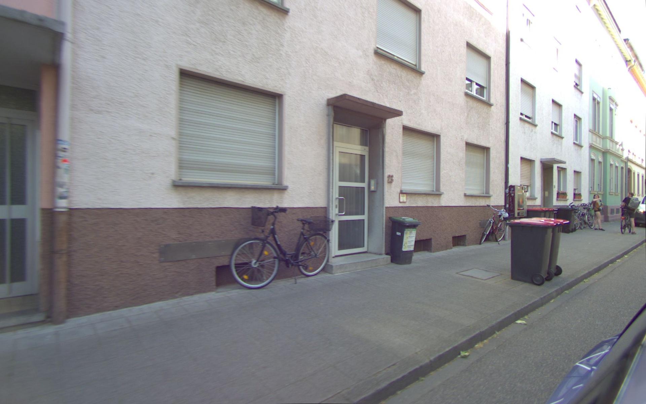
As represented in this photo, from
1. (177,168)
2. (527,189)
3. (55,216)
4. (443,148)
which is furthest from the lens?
(527,189)

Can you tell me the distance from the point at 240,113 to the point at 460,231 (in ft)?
22.3

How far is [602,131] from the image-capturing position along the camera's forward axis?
65.1 ft

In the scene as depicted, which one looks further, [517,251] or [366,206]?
[366,206]

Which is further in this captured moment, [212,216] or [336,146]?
[336,146]

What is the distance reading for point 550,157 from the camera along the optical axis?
13.2 metres

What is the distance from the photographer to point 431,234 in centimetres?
813

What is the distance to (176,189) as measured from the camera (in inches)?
169

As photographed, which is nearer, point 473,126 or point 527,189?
point 473,126

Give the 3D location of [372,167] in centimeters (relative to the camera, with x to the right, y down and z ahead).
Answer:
(113, -62, 700)

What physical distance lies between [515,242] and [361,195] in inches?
118

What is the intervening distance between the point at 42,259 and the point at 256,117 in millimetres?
3162

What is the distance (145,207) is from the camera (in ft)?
13.3

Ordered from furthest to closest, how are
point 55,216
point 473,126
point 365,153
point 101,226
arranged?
point 473,126, point 365,153, point 101,226, point 55,216

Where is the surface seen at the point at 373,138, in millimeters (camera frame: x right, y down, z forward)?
(1140, -1190, 6956)

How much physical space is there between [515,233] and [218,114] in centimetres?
536

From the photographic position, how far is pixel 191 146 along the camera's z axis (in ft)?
15.0

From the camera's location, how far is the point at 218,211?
4649mm

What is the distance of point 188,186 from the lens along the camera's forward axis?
442 centimetres

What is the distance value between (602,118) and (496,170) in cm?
1601

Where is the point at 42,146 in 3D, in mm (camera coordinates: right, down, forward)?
(-2837, -512, 3434)

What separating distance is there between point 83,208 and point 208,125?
6.02 feet

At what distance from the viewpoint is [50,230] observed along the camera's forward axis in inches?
136
